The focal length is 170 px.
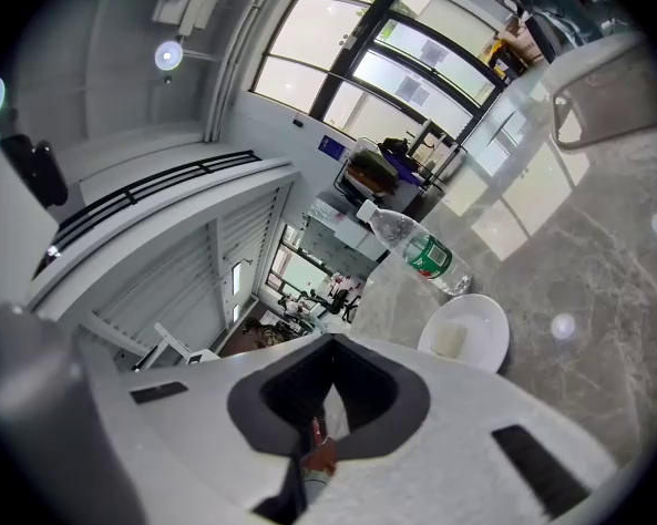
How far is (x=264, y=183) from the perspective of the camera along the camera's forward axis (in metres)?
2.57

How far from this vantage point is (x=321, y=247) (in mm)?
3858

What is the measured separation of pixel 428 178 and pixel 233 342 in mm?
7155

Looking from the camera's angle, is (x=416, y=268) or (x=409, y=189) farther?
(x=409, y=189)

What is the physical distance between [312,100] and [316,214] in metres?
2.50

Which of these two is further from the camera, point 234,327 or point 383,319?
point 234,327

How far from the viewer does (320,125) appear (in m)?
2.67

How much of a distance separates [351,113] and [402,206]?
7.033 feet

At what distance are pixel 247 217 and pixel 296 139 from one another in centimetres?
197.5

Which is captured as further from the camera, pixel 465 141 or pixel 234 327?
pixel 234 327

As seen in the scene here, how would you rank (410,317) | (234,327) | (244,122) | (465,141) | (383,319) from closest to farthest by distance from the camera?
(410,317) → (383,319) → (465,141) → (244,122) → (234,327)

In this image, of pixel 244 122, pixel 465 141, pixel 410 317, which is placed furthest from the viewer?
pixel 244 122

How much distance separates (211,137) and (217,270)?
3454 mm

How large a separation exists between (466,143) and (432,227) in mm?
3224

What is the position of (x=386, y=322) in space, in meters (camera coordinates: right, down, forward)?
(0.169, 0.180, 0.467)

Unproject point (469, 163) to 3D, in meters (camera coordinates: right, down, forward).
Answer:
(2.246, -1.559, 1.913)

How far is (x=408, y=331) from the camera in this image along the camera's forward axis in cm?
35.9

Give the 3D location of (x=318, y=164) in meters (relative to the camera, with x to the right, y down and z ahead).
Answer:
(-0.218, -2.042, 3.159)

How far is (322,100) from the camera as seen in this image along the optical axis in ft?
8.36

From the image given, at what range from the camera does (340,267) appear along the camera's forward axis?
13.164ft

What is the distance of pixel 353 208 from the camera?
3.30 meters

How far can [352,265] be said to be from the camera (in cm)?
382.9

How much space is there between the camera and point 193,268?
99.61 inches
